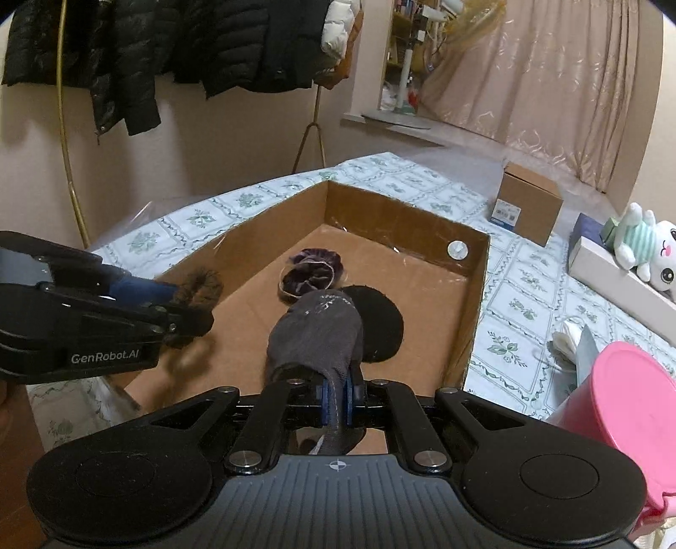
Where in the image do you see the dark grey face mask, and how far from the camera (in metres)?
(317,333), 0.140 metres

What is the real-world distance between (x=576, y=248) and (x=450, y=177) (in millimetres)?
363

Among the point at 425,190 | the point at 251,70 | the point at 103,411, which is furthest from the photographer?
the point at 251,70

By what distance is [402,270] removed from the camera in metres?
0.355

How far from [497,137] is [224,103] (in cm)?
163.6

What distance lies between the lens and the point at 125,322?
118mm

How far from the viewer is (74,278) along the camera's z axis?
0.432ft

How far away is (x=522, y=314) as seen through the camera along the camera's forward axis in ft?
1.068

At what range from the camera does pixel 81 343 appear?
0.312 ft

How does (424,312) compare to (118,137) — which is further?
(118,137)

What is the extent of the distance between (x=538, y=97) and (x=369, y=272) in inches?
77.89

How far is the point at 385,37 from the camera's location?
1.366 metres

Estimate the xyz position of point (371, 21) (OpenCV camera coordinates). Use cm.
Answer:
(19.1, -144.8, 123.0)

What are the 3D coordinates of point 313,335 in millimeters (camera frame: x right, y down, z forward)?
(-10, 20, 140)

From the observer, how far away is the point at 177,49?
74.8cm

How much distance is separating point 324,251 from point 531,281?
11.75 inches

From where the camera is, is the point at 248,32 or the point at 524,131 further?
the point at 524,131

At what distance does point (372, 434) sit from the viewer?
194 millimetres
